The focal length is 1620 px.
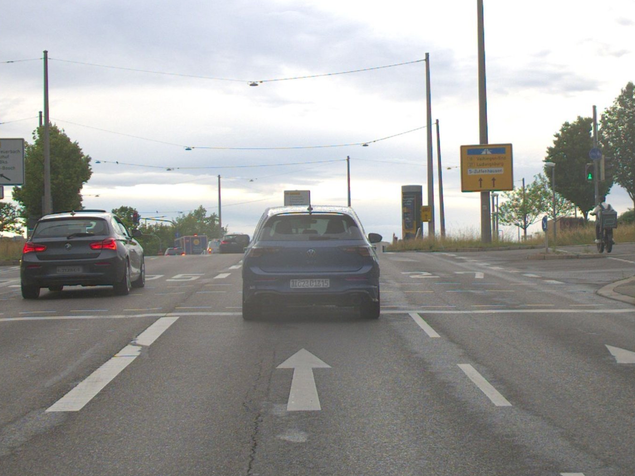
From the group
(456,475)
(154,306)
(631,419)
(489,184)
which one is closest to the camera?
(456,475)

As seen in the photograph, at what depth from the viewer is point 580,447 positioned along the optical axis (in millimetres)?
9962

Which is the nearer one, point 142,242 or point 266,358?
point 266,358

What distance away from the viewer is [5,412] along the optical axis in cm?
1195

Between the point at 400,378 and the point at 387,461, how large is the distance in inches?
180

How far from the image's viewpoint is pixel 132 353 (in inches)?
649

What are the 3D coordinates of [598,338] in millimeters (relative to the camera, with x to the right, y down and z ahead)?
(3102, 1101, 17861)

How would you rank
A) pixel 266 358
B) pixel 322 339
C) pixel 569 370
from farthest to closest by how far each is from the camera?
pixel 322 339, pixel 266 358, pixel 569 370

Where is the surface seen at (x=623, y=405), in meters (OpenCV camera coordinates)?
(2.29, 1.24, 12.12)

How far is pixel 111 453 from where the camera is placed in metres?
9.92

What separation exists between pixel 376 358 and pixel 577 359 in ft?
6.32

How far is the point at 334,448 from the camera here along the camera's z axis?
1002 cm

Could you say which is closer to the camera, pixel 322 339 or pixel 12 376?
pixel 12 376

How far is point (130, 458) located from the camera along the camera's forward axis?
968cm

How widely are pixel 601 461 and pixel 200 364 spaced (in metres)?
6.45

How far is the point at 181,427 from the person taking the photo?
35.9 feet

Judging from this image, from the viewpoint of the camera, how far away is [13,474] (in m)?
9.08

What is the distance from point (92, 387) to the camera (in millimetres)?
13449

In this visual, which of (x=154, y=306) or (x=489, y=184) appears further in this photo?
(x=489, y=184)

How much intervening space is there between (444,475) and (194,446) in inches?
70.8

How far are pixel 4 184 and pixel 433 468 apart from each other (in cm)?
5412

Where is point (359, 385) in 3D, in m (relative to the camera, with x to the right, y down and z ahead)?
(0.35, 1.21, 13.37)

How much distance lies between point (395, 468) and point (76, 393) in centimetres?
434
